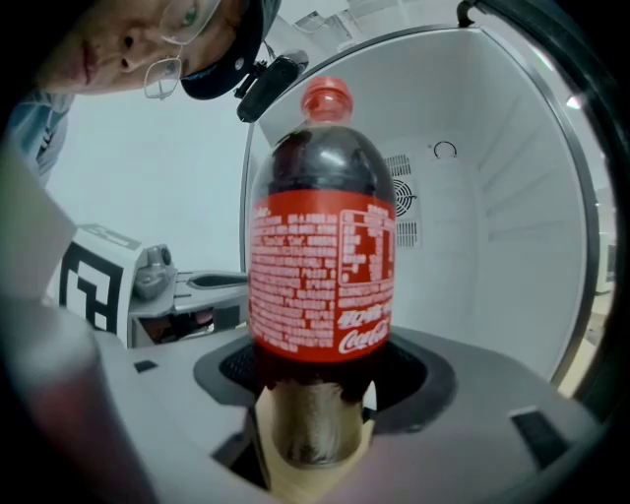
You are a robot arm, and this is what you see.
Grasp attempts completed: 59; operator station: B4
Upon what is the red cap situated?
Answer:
The red cap is on top of the bottle of dark liquid.
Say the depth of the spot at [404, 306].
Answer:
about 31.9 cm
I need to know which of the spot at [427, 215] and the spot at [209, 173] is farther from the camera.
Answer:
the spot at [209, 173]
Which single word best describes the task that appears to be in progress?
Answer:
Grasping
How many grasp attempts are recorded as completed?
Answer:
59 grasp attempts
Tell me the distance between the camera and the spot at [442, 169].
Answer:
about 24.4 cm
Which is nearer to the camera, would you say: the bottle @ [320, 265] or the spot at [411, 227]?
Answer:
the bottle @ [320, 265]
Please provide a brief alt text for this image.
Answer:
Cola bottle at a gripper, person nearby
